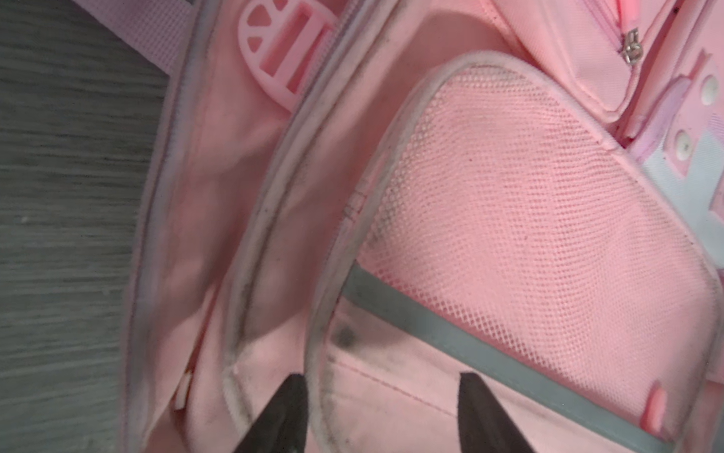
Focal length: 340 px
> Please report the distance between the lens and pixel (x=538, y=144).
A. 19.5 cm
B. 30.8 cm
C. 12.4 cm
C
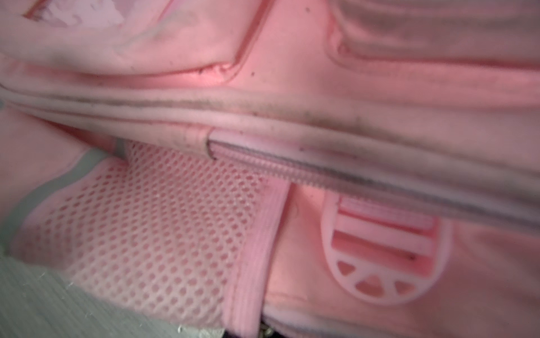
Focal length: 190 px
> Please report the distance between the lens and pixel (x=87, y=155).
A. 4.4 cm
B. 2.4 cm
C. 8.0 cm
C
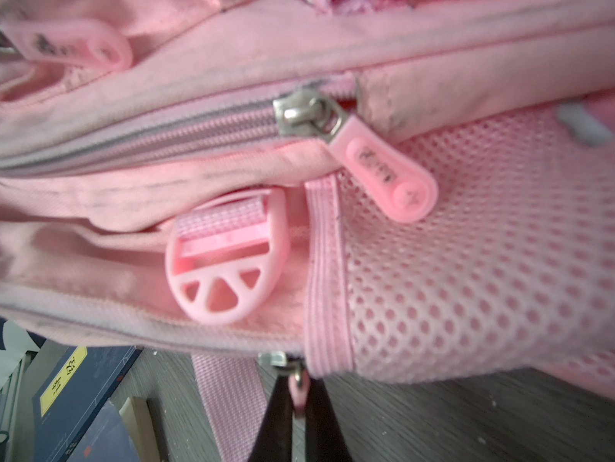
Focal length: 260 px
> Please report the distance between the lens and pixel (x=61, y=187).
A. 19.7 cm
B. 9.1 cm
B
